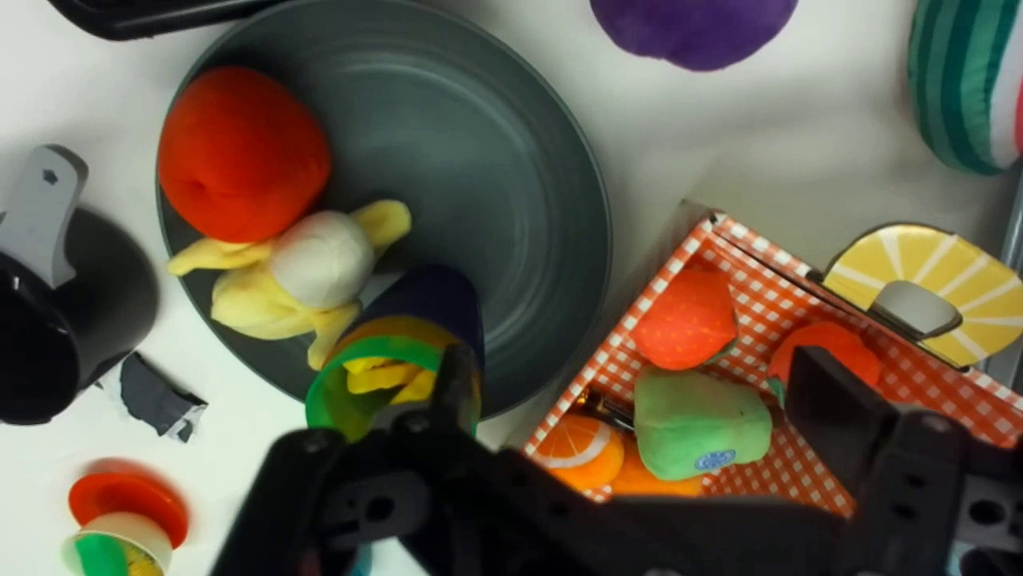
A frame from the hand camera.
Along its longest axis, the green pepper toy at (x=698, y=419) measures 8 centimeters.
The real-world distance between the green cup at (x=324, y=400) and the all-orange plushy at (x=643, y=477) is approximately 20 centimeters.
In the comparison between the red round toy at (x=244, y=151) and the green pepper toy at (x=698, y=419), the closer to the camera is the red round toy.
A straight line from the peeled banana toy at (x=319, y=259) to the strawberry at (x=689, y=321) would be 19 centimeters long.
